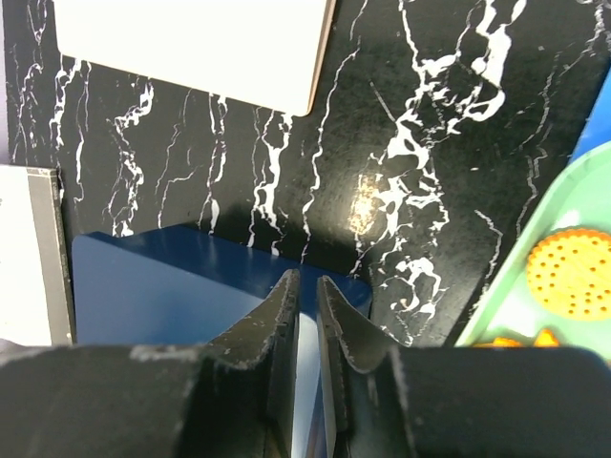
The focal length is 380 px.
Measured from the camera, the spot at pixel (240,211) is 12.5 in away.
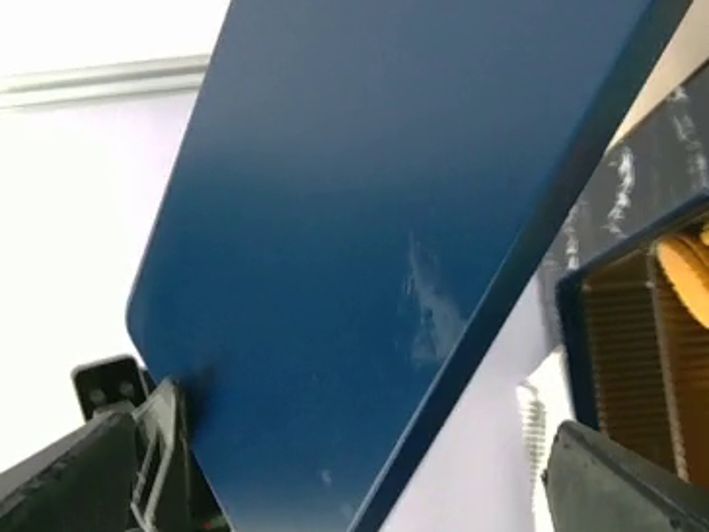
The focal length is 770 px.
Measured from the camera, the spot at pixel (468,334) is 8.8 in away.
